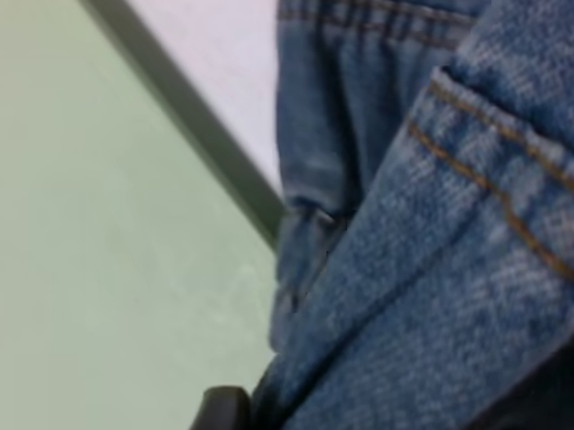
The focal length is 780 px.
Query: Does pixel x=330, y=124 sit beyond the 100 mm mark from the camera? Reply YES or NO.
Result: YES.
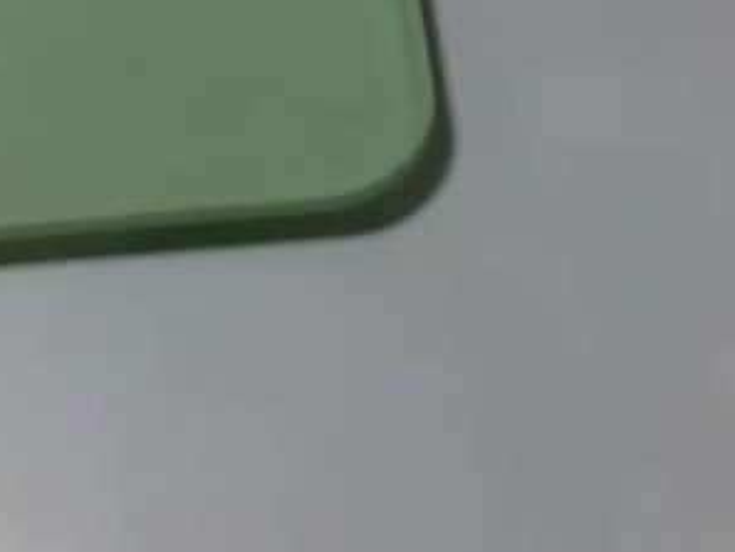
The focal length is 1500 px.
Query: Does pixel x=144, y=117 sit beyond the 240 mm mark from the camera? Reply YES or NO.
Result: YES.
